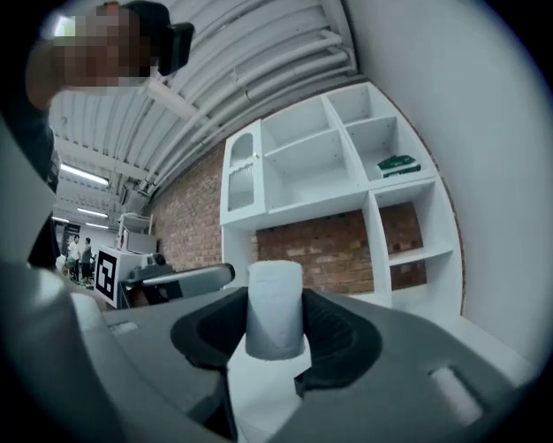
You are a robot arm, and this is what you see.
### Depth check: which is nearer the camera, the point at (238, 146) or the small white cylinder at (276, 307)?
The small white cylinder at (276, 307).

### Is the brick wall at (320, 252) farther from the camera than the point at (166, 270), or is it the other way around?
The brick wall at (320, 252).

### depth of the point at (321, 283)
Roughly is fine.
Around 73 cm.

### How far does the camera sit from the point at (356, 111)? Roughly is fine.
Around 67 cm.

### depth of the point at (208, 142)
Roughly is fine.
Around 159 cm.

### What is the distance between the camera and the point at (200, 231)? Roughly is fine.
Around 138 cm.

